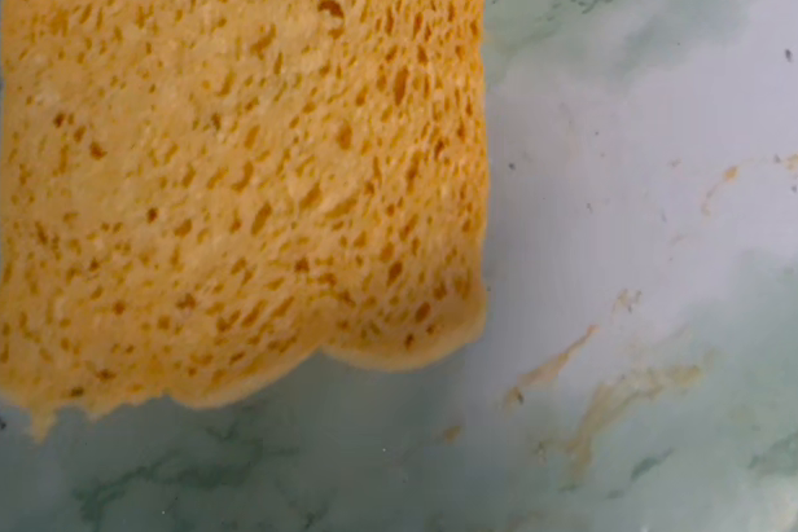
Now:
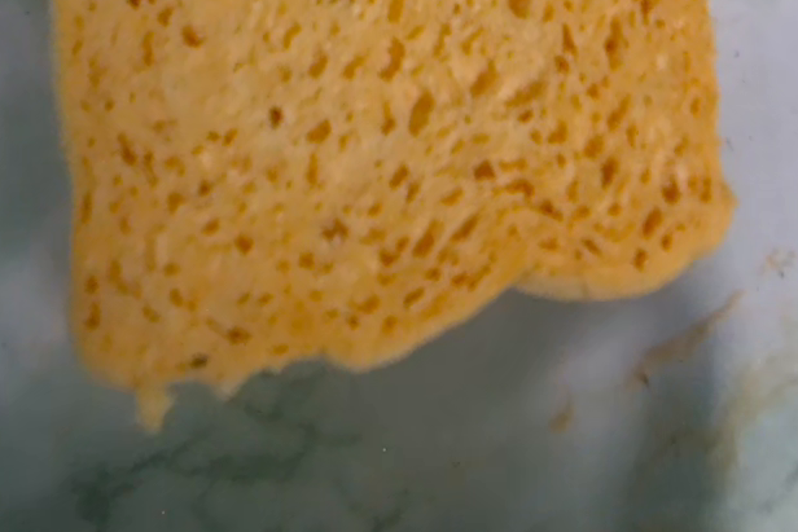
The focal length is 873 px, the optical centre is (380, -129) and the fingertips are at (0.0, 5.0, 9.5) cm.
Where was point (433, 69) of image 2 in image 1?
[273, 185]
